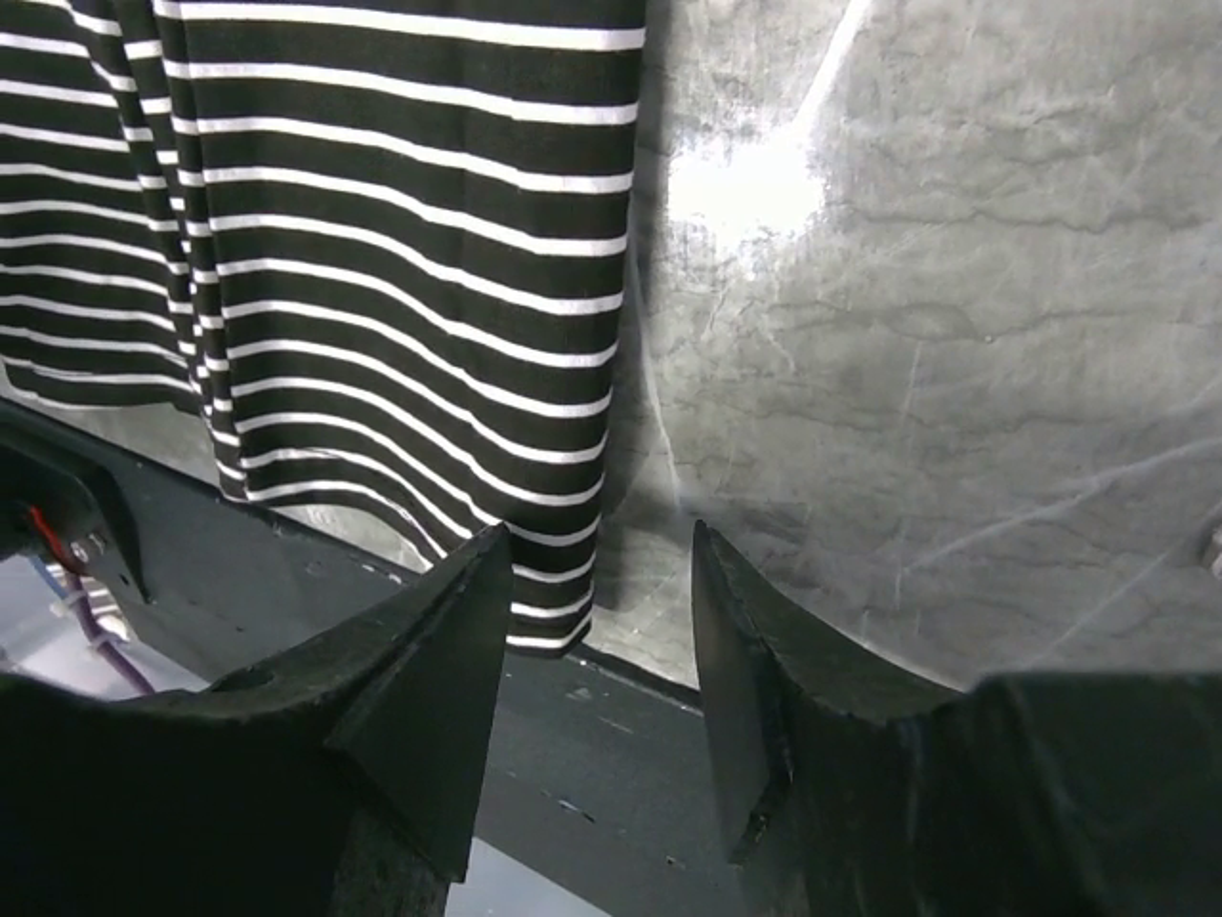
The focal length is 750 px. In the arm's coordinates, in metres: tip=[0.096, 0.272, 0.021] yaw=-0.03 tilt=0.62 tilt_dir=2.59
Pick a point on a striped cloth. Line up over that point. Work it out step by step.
Striped cloth: pixel (329, 230)
Where the gripper would land: (605, 541)
Error right in the picture ≈ -0.064 m
Error up in the picture ≈ 0.053 m
Picture right, in the arm's axes = (cos(yaw), sin(yaw)) = (cos(-0.03), sin(-0.03)) = (1.000, -0.030)
Picture up, in the arm's axes = (-sin(yaw), cos(yaw)) = (0.030, 1.000)
Move = error right · picture right + error up · picture up = -0.064 · (1.000, -0.030) + 0.053 · (0.030, 1.000) = (-0.062, 0.055) m
New position = tip + move = (0.096, 0.272) + (-0.062, 0.055) = (0.034, 0.327) m
Distance to move = √((-0.062)² + 0.055²) = 0.083 m
Already lined up (within 0.02 m)? 0.083 ≥ 0.02, so no
